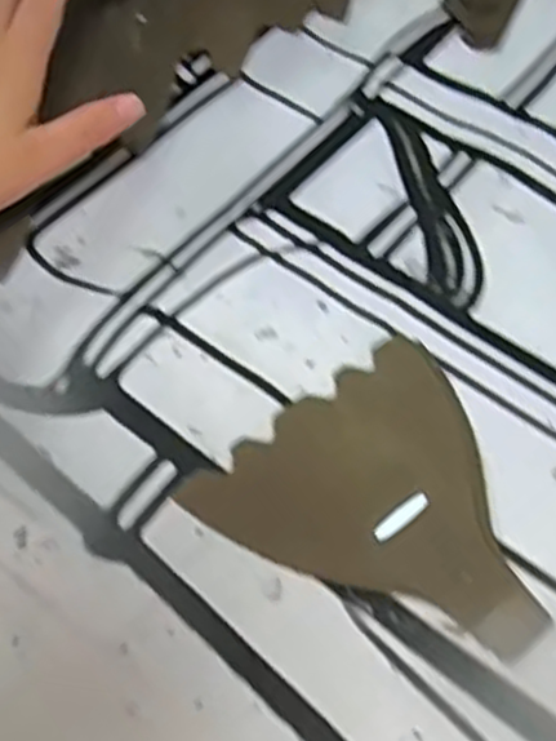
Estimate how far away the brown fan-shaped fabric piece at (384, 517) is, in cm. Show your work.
Edge pixels: (316, 395), (507, 661)
Physical span ≈ 14.5 cm
Span in the image = √((507 - 316)² + (661 - 395)²) = 327 px
Focal length ≈ 940 px
Distance from the camera = focal length × physical span / span in the image = 940 × 14.5 / 327 = 41.7 cm
